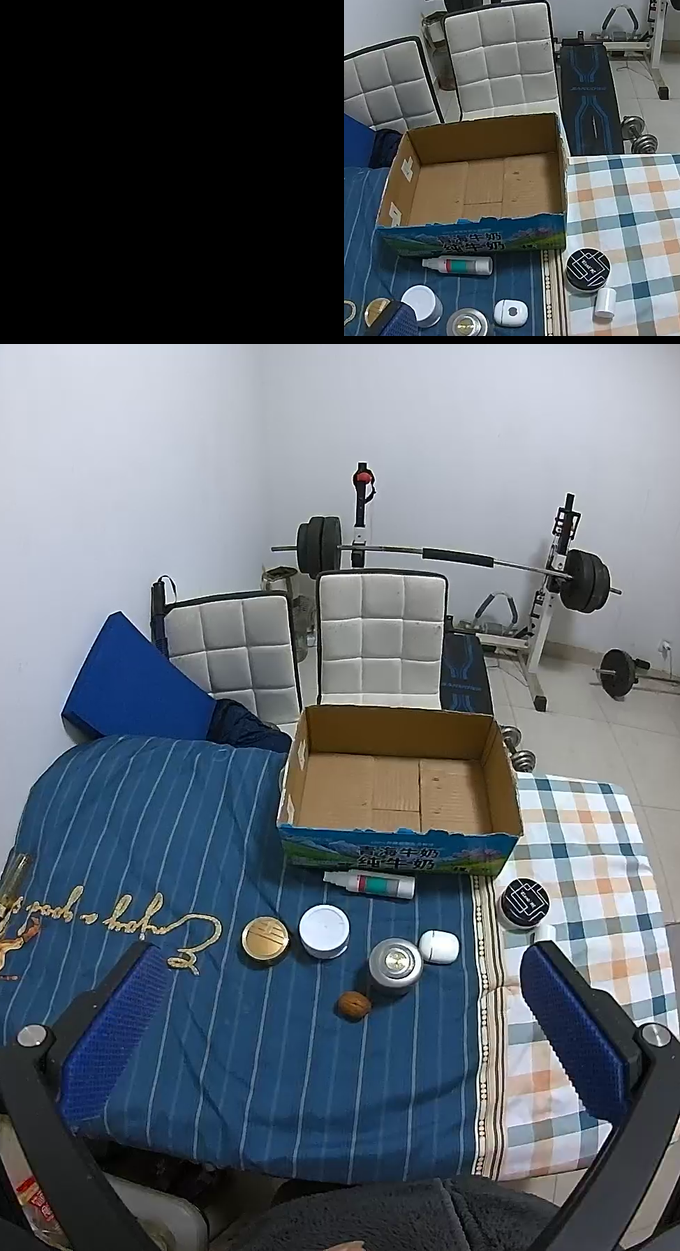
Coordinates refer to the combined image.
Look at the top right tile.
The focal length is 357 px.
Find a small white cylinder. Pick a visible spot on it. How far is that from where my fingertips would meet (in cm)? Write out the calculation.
Where the fingertips would meet: at (566, 300), depth ≈ 12.9 cm
Small white cylinder: at (605, 303), depth ≈ 55.3 cm
Ahead = object depth - fingertip depth = 55.3 - 12.9 = 42.4 cm
Right of the fingertips ≈ 6.6 cm
Down from the fingertips ≈ 12.5 cm
Distance = √(ahead² + right² + down²) = √(42.4² + 6.6² + 12.5²) = 44.7 cm
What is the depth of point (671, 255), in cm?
62.0
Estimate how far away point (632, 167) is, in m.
0.749
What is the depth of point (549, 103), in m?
1.372
